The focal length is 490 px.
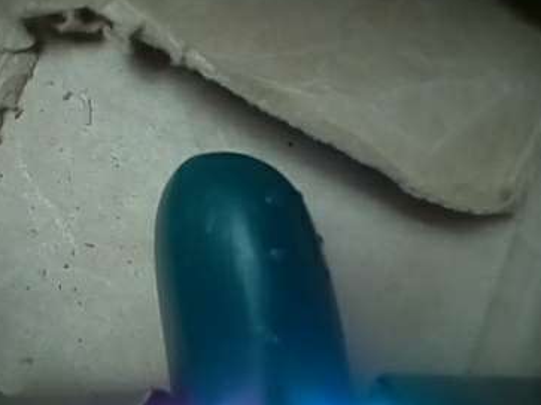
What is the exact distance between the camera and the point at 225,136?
8.2 centimetres

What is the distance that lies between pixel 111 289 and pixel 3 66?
4.0 centimetres

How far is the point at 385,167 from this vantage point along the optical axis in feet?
0.24

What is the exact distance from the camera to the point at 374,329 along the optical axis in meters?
0.08

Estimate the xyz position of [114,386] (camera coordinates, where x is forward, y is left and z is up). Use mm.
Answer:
(71, 24, -28)

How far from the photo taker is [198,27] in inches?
3.07

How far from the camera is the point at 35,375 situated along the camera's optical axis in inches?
2.75

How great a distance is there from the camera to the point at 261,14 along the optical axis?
8.1 centimetres

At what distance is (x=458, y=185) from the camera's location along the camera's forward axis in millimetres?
76

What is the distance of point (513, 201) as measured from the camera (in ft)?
0.27

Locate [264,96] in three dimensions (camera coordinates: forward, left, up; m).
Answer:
(0.071, 0.001, 0.015)

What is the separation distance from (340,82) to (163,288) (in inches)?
1.58

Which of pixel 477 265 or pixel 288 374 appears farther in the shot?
pixel 477 265

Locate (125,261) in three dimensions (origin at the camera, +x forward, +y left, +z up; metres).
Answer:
(0.076, 0.023, -0.009)

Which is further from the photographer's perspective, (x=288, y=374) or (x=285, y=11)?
(x=285, y=11)

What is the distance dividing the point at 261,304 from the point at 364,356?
24 mm

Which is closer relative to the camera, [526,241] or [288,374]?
[288,374]

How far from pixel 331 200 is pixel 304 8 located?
0.03 metres

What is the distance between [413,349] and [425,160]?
0.03 meters

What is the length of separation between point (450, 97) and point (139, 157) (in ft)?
0.17

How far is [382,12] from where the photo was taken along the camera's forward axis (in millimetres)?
84
